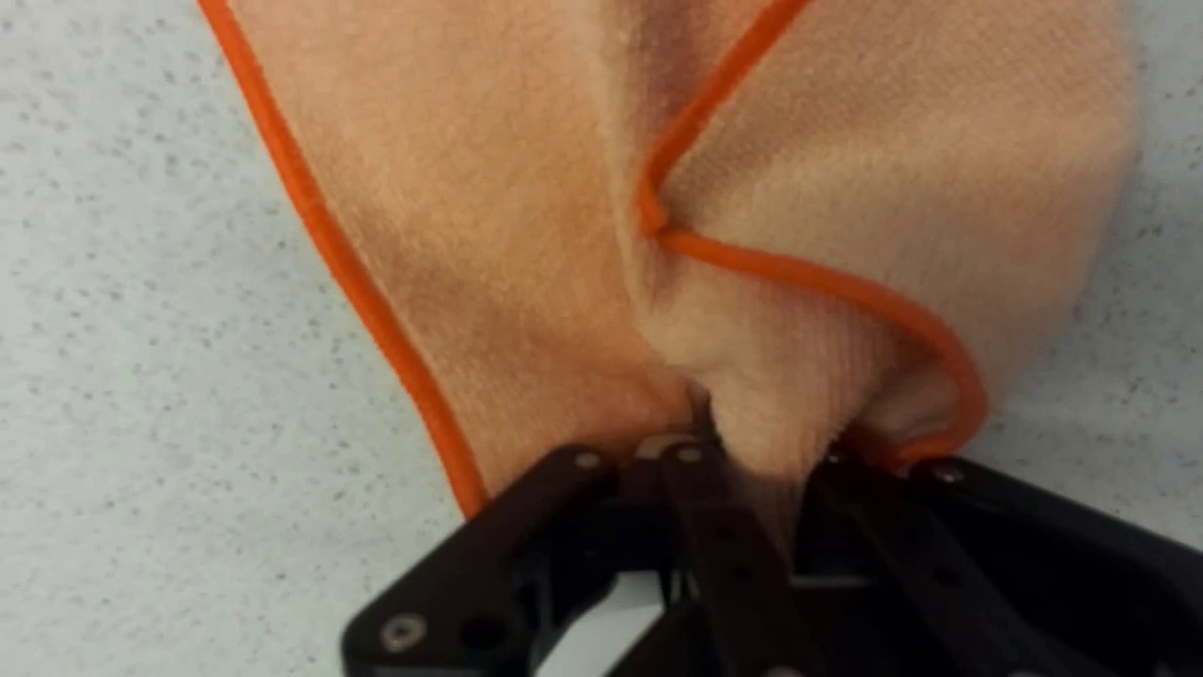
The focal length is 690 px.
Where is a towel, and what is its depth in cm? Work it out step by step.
Position in the image: (507, 187)
Opposite edges: (335, 277), (1085, 277)
Apparent size = 1085 - 335 = 750 px
True size ≈ 16.3 cm
Depth = focal length · true size / apparent size = 690 · 16.3 / 750 = 15.0 cm
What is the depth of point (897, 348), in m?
0.132
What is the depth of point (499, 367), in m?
0.149
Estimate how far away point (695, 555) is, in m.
0.093
